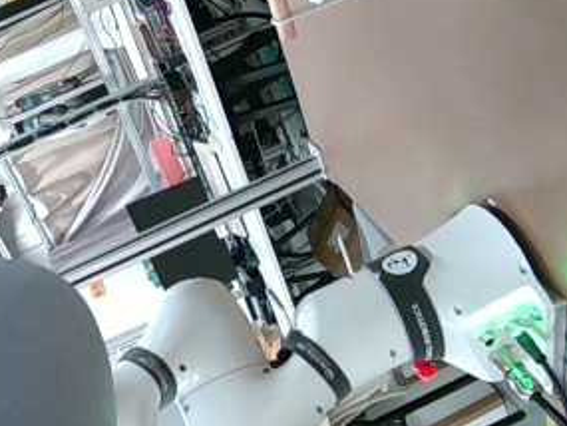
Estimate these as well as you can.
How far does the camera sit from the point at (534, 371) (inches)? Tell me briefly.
About 33.7 inches.

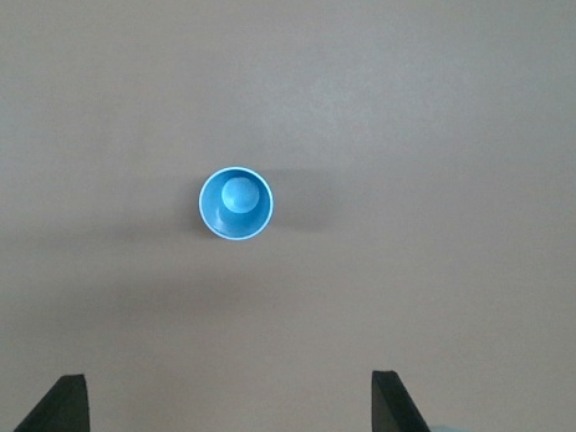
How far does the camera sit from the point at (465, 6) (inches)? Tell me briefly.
About 23.2 inches.

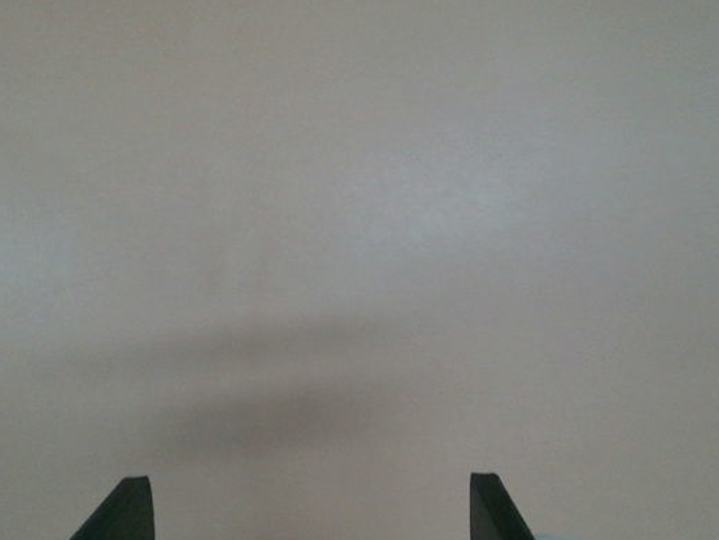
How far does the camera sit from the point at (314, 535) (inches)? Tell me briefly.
About 22.1 inches.

